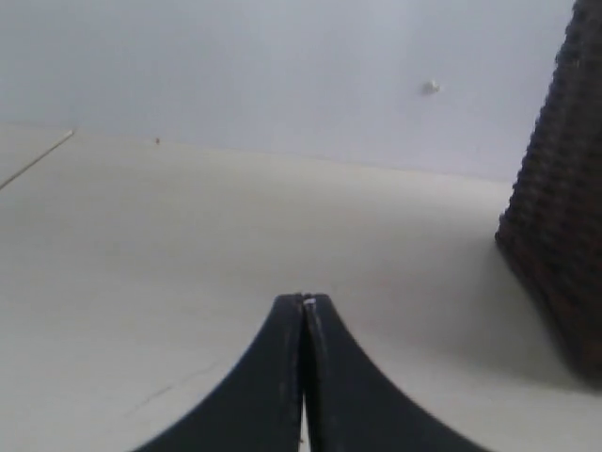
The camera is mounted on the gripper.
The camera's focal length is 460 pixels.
The basket at column 563, row 188 lies at roughly 42.0 centimetres from the camera.
The z-distance from the camera to pixel column 57, row 146 is 63.9 centimetres.
From the viewpoint of this photo, pixel column 329, row 254 is 48.6 centimetres away.
The distance from the camera to pixel column 426, row 152 minus the distance to pixel column 594, row 145 comes out to 29.3 centimetres.
Between pixel column 529, row 43 and pixel column 221, row 361, the object deeper in the scene is pixel column 529, row 43.
Pixel column 456, row 176 has a depth from the camera of 69.2 centimetres.
